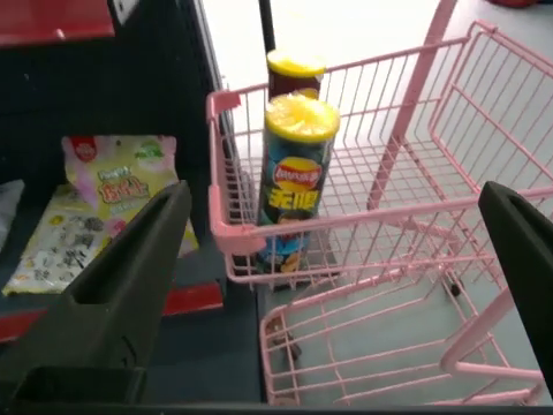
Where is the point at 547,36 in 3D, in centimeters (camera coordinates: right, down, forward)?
(184.5, -116.5, 245.6)

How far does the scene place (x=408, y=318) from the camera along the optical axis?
3.476 feet

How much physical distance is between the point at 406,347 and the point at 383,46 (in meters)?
2.054

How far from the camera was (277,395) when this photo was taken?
0.847m

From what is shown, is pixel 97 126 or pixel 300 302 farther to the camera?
pixel 300 302

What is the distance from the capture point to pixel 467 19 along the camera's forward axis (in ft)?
9.033

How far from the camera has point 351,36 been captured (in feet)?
8.506

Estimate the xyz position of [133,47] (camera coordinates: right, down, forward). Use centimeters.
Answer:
(-22.8, -25.6, 62.9)

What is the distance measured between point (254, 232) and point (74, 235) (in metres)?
0.441

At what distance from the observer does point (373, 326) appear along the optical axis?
3.468 ft

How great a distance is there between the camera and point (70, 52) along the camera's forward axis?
63.0 cm

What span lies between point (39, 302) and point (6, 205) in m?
0.250

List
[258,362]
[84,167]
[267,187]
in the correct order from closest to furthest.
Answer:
[267,187] → [84,167] → [258,362]

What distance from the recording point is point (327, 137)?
1.079 feet

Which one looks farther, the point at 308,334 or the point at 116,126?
the point at 308,334

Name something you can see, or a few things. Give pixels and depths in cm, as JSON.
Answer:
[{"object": "multicoloured can", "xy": [296, 173], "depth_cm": 35.5}, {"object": "dark red can", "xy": [295, 75], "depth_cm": 43.0}]

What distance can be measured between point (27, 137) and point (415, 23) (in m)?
2.759

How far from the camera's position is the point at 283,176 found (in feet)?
1.179
